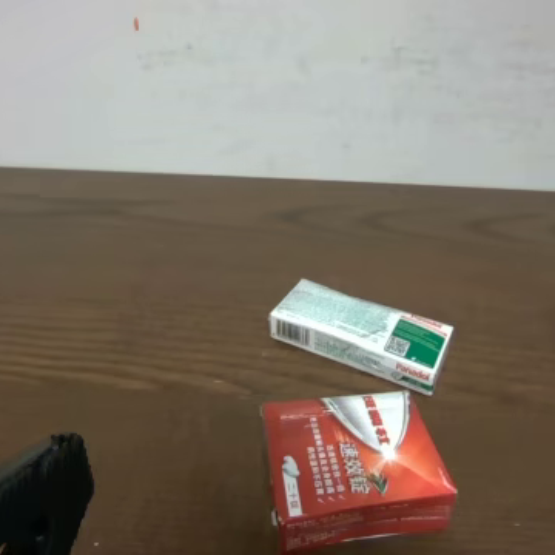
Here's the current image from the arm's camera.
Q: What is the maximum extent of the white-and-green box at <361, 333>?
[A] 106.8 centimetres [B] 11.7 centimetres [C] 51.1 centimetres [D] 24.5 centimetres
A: B
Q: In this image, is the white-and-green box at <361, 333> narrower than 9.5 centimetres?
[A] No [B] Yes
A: B
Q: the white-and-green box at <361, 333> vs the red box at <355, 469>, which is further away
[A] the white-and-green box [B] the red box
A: A
